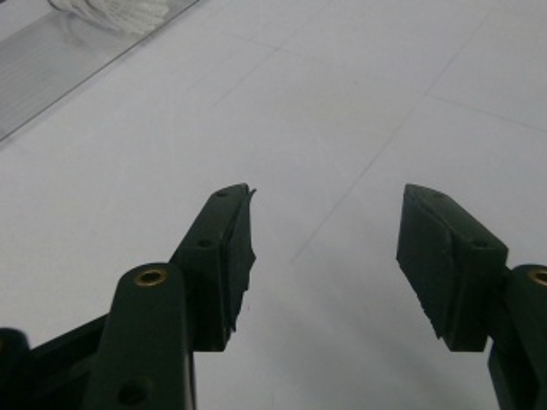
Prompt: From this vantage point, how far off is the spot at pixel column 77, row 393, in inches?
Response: about 2.5 inches

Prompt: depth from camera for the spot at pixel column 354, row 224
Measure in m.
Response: about 0.181 meters

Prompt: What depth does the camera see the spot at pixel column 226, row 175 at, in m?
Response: about 0.219 meters

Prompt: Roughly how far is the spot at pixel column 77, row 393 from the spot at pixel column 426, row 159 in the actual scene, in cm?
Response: about 18.2 centimeters

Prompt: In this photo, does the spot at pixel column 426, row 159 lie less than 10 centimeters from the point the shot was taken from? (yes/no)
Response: no

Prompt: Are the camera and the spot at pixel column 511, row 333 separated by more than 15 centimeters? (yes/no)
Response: no

